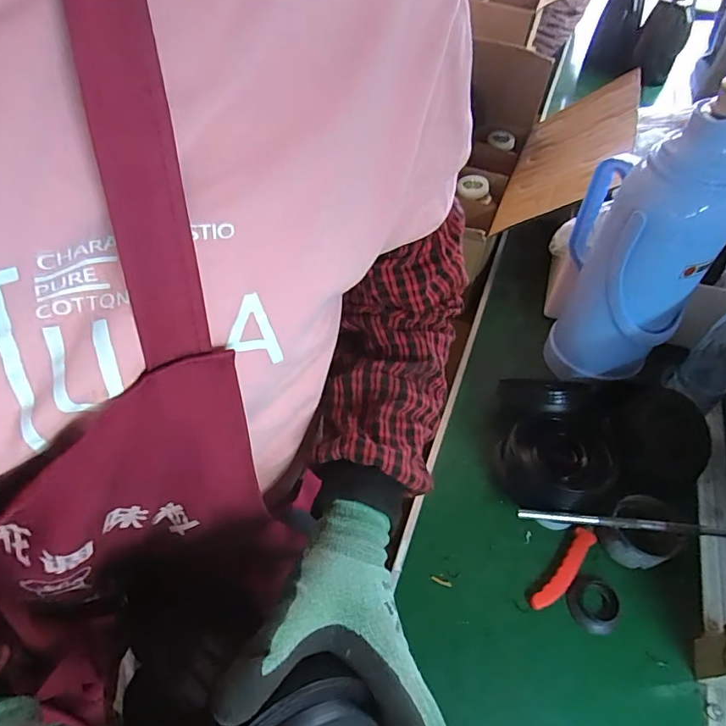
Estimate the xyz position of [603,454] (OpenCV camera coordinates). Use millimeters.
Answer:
(297, 115, 571)

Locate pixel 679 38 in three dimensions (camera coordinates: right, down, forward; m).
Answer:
(0.864, -0.876, 1.336)

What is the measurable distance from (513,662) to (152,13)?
1.861 feet

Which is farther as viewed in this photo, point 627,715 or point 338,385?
point 627,715

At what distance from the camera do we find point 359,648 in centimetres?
24.4

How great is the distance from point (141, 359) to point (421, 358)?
21.5 cm

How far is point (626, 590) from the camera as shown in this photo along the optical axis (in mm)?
510

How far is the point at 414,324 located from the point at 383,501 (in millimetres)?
145

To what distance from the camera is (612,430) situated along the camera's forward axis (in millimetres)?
591

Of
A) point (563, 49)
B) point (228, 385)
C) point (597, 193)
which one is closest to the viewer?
point (228, 385)

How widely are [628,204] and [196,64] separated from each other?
51.3 cm

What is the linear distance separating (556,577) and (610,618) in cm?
6.4

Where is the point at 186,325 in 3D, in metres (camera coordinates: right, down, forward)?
(-0.073, -0.014, 0.199)

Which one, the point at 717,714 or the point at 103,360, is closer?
the point at 103,360

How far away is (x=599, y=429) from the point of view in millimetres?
597

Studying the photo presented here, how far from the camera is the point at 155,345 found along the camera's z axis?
0.194 metres

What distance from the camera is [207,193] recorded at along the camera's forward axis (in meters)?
0.183

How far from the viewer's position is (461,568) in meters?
0.526

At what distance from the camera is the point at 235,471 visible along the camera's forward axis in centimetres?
26.9

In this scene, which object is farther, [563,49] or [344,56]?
[563,49]

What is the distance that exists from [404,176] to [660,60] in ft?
5.190

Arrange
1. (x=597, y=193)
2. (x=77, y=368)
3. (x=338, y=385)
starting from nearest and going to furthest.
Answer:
(x=77, y=368) < (x=338, y=385) < (x=597, y=193)

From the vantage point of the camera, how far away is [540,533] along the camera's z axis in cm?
55.1
